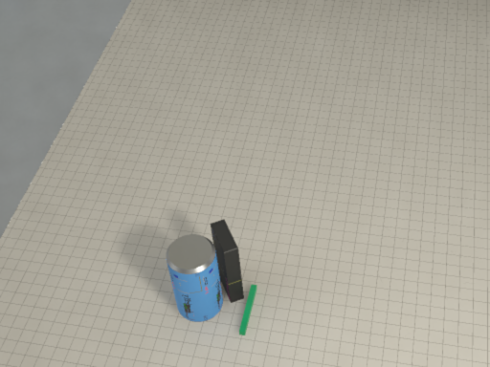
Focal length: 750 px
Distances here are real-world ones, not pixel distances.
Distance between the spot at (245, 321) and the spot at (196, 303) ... 7.6 centimetres
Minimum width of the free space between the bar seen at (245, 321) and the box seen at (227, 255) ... 0.6 centimetres
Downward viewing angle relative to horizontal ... 47°
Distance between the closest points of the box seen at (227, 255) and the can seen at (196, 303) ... 0.8 centimetres
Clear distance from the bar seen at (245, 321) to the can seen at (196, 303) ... 3.4 centimetres
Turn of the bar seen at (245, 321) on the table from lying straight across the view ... 77°
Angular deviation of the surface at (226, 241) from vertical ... 89°
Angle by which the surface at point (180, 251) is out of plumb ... 90°
